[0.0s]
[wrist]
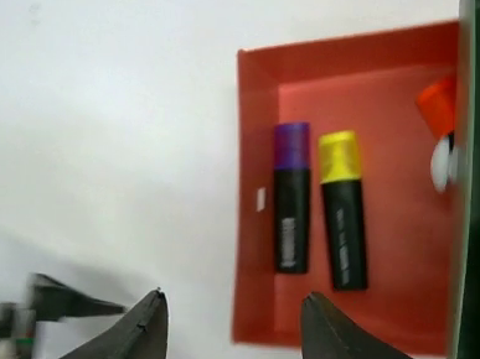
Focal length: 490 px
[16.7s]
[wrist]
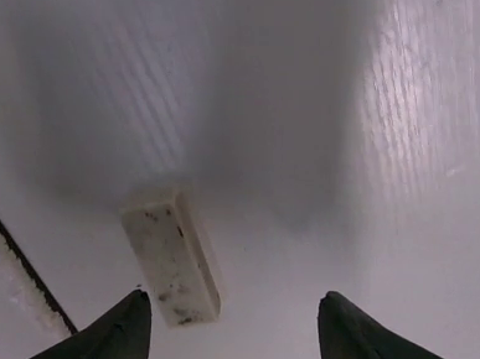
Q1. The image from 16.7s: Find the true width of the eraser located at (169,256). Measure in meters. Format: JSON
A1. {"answer_m": 0.024}

